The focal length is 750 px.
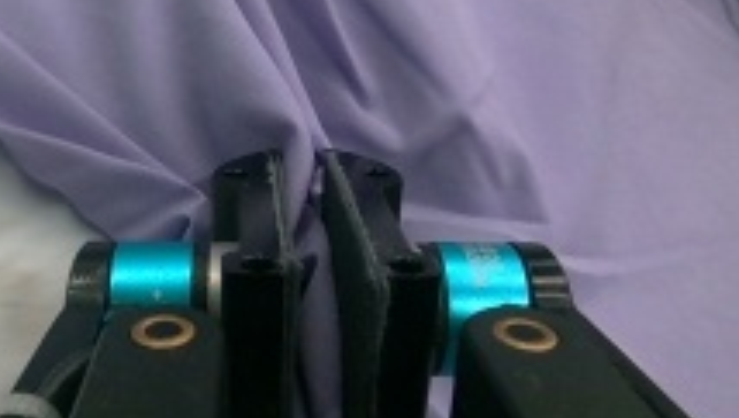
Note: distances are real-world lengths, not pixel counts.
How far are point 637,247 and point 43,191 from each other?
0.11 m

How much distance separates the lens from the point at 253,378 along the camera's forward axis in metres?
0.08

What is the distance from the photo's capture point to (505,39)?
163 mm

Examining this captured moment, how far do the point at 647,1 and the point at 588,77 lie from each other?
4.6 centimetres

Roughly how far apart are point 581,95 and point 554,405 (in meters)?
0.11

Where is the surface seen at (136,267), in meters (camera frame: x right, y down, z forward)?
(-0.027, 0.007, 0.082)

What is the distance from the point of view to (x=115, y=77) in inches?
4.00

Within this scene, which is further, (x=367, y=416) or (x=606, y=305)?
(x=606, y=305)

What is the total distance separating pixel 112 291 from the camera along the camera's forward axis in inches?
3.17

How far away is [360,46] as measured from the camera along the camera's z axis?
128mm

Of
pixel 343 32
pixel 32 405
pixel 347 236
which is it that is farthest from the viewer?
pixel 343 32

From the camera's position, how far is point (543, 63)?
16.5 centimetres

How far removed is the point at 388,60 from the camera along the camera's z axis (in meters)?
0.13

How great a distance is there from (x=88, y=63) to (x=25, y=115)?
1.2cm

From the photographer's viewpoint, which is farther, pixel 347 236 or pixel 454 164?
pixel 454 164

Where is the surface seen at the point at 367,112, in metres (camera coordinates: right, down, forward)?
(-0.001, -0.016, 0.124)

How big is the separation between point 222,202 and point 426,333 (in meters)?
0.03

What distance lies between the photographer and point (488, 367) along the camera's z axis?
70mm

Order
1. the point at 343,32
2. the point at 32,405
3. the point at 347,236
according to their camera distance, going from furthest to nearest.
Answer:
1. the point at 343,32
2. the point at 347,236
3. the point at 32,405

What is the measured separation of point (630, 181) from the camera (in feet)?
0.54

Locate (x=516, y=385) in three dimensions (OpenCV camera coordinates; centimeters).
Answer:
(1.2, 1.5, 6.7)

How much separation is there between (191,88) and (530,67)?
82 mm
